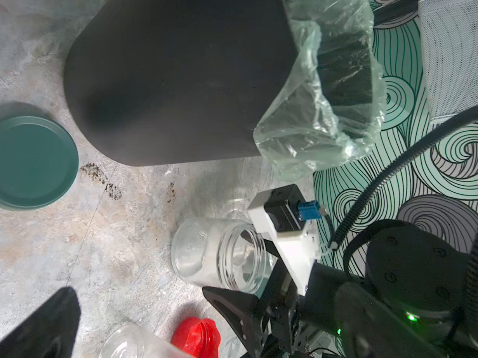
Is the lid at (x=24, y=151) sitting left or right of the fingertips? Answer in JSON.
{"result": "left"}
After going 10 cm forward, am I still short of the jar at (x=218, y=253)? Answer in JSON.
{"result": true}
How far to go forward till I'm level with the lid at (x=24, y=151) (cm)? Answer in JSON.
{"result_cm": 14.8}
